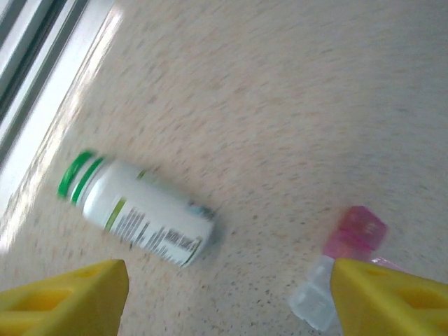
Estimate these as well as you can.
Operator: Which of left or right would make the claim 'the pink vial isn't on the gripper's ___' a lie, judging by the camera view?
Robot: right
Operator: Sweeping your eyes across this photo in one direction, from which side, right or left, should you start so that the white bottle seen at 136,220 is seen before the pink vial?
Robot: left
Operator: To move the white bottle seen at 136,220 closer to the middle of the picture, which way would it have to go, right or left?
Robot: right
